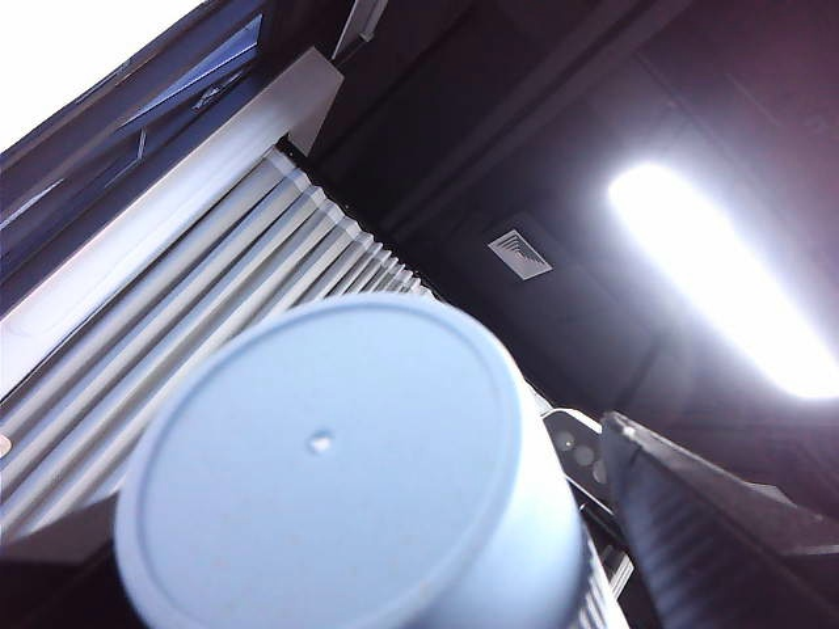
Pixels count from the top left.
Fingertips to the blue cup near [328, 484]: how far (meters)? about 0.060 meters
